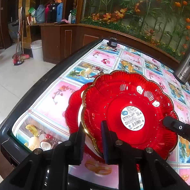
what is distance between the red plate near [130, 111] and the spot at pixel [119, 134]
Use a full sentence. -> The real-world distance between the red plate near [130, 111] and the spot at pixel [119, 134] is approximately 43 mm.
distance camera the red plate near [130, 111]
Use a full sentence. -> Relative to the camera, the red plate near [130, 111] sits at a depth of 155 mm.
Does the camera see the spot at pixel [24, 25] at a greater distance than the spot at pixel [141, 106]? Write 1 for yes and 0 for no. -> 1
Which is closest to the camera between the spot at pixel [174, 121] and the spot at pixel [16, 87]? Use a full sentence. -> The spot at pixel [174, 121] and the spot at pixel [16, 87] differ in depth, and the closer of them is the spot at pixel [174, 121].
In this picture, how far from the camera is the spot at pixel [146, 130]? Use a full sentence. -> Measured from the camera, the spot at pixel [146, 130] is 138 mm away.
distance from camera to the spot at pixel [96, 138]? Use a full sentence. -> The distance from the camera to the spot at pixel [96, 138] is 109 mm.
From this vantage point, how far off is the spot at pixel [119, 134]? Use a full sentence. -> The estimated depth of the spot at pixel [119, 134] from the camera is 132 mm.
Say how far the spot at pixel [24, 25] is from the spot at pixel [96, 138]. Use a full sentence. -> The spot at pixel [96, 138] lies at a distance from the spot at pixel [24, 25] of about 2296 mm.
